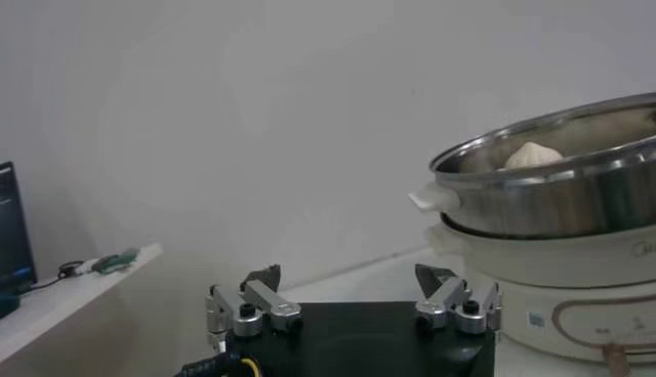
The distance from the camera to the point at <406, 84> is sixty-eight centimetres.
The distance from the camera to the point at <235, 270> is seventy-nine centimetres.
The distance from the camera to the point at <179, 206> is seventy-six centimetres.
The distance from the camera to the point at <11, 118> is seventy-four centimetres.
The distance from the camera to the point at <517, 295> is thirty-six centimetres.
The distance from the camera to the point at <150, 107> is seventy-two centimetres.
